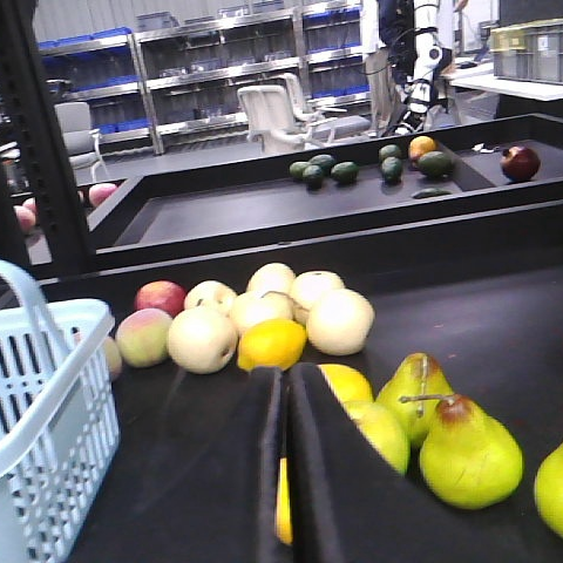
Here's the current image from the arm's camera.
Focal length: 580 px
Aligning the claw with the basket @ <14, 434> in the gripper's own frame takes 17.2 cm left and 17.1 cm down.
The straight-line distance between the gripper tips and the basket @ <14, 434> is 32.7 cm.
